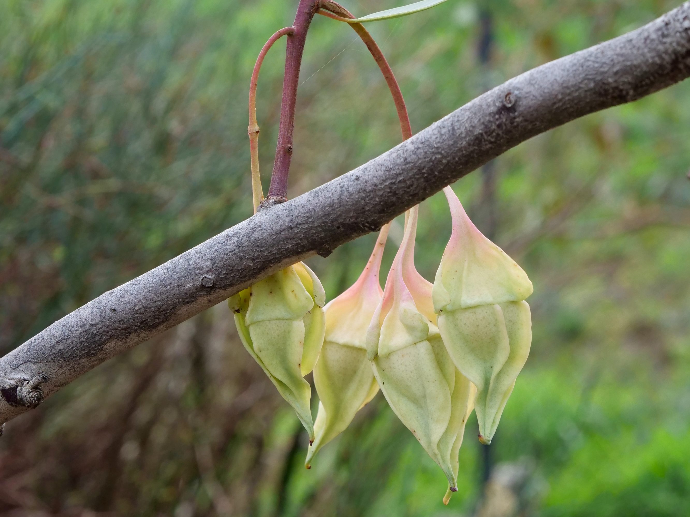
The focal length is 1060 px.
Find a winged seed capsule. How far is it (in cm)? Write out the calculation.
Position in the image: (418, 362)
Edges: (410, 211), (447, 500)
Apparent size = √((447 − 410)² + (500 − 211)²) = 291 px
Real size ≈ 6.0 cm
Distance = focal length × real size ÷ apparent size = 1060 × 6.0 ÷ 291 = 21.9 cm
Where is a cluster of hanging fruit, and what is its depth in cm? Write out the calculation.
Position in the image: (397, 339)
Edges: (248, 350), (529, 331)
Apparent size = √((529 − 248)² + (350 − 331)²) = 282 px
Real size ≈ 5.7 cm
Distance = focal length × real size ÷ apparent size = 1060 × 5.7 ÷ 282 = 21.4 cm
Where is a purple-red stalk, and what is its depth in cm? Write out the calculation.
Position in the image: (252, 116)
Edges: (254, 212), (270, 36)
Apparent size = √((270 − 254)² + (212 − 36)²) = 177 px
Real size ≈ 3.6 cm
Distance = focal length × real size ÷ apparent size = 1060 × 3.6 ÷ 177 = 21.6 cm
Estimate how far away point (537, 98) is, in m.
0.181
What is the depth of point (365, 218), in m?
0.196
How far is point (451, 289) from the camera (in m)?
0.208
